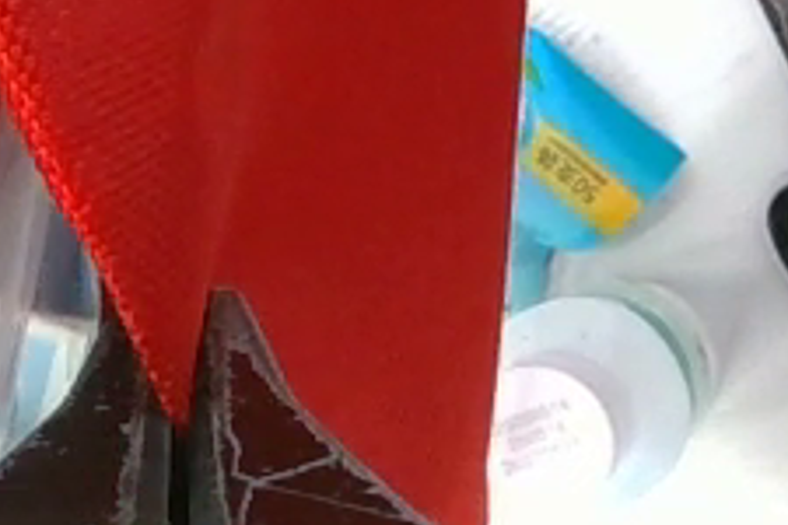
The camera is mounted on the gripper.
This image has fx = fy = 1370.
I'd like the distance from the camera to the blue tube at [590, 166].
33.6 cm
